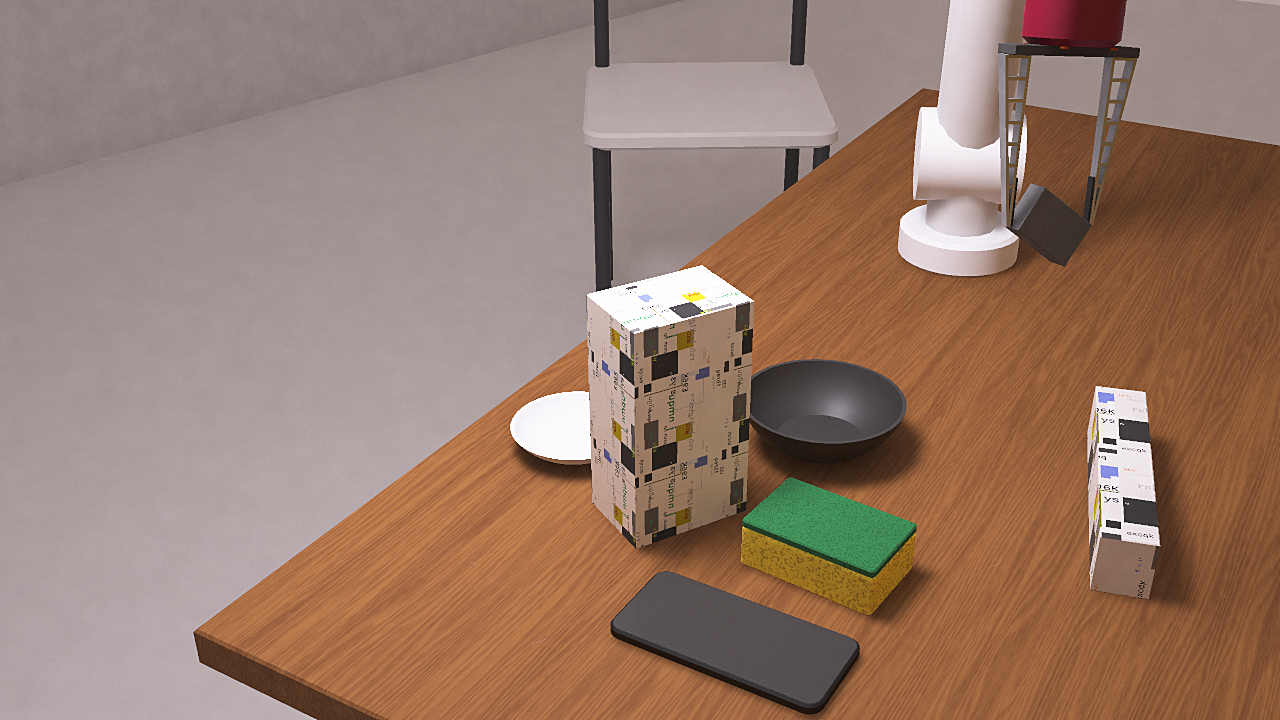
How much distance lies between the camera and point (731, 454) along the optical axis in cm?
95.7

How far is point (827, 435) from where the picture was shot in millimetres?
1073

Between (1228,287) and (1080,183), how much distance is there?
0.928 feet

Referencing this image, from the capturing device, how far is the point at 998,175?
50.78 inches

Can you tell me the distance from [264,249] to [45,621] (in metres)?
1.264

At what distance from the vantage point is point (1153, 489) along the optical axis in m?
0.932

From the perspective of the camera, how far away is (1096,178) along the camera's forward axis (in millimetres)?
831

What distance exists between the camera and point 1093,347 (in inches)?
47.51

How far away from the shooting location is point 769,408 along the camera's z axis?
3.573 feet

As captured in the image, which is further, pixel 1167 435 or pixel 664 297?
pixel 1167 435

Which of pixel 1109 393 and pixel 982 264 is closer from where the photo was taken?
pixel 1109 393

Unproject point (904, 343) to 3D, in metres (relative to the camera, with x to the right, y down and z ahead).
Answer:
(0.238, -0.015, 1.216)

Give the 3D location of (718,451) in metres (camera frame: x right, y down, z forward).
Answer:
(0.055, 0.064, 0.950)

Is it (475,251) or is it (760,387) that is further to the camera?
(475,251)

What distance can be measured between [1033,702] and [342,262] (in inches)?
91.84

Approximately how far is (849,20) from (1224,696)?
160.88 inches

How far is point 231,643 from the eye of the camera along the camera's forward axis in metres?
0.866
